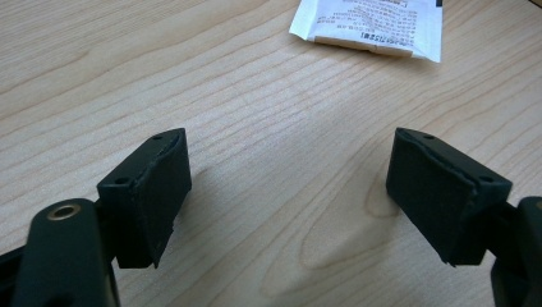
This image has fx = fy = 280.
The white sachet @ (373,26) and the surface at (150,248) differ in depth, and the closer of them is the surface at (150,248).
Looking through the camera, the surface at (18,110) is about 11 cm away.
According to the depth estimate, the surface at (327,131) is 11 cm from the camera.
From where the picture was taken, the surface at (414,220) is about 8 cm away.
